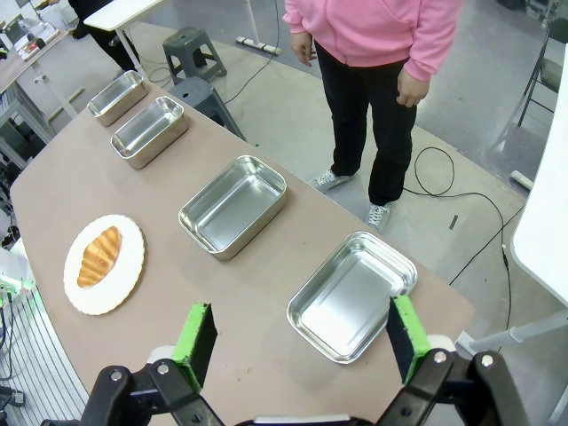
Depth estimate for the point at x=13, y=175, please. 1.93 m
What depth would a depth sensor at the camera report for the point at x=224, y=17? 2.85 m
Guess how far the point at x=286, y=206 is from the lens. 0.60 m
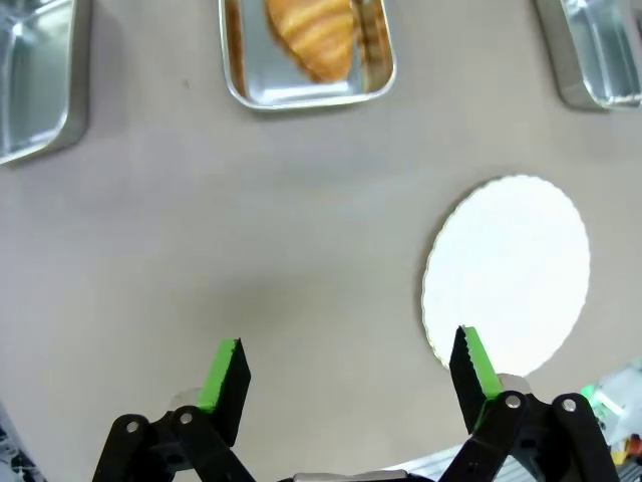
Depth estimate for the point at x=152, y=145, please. 0.28 m
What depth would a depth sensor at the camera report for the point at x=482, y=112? 0.32 m
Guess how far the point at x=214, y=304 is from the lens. 0.31 m
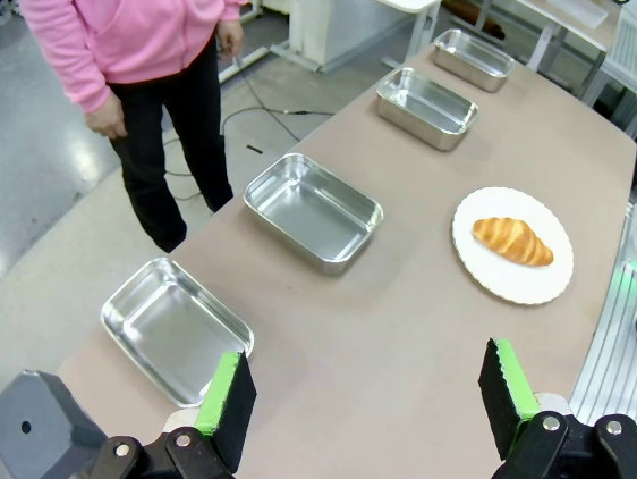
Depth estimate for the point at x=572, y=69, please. 2.61 m
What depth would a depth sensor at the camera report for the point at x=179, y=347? 0.51 m
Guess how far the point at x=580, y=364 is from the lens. 0.53 m
